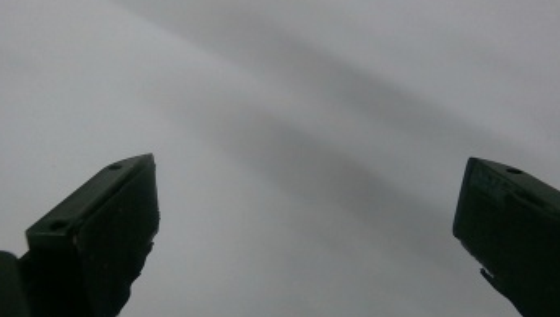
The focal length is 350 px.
In camera coordinates, the surface at (x=2, y=228) has a depth of nine inches.
The surface at (x=138, y=30) lies at roughly nine inches from the camera.
The surface at (x=70, y=142) and the surface at (x=2, y=228) are three inches apart.
The estimated depth of the surface at (x=219, y=36) from the camera is nine inches.
